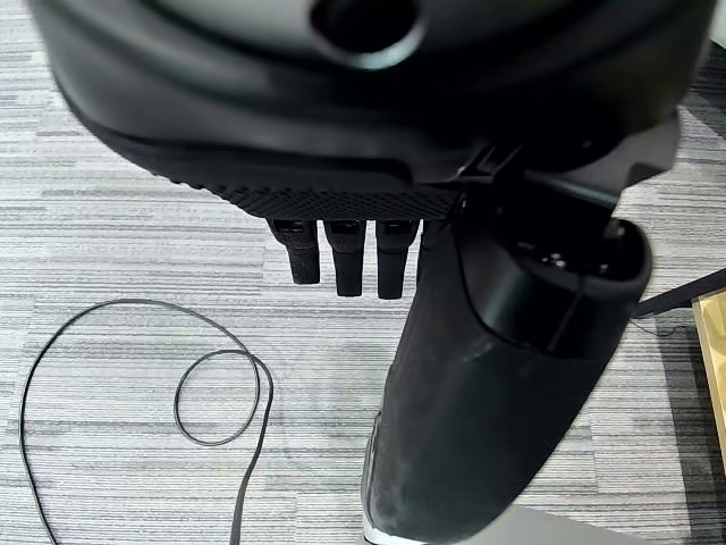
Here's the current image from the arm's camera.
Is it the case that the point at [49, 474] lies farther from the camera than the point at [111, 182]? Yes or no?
no
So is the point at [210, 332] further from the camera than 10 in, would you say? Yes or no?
yes
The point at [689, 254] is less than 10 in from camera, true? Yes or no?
no
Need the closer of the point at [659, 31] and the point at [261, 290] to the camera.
the point at [659, 31]
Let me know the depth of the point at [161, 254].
~23.2 in
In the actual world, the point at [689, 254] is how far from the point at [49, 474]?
~44.2 in
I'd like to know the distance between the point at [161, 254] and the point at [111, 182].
~6.9 in
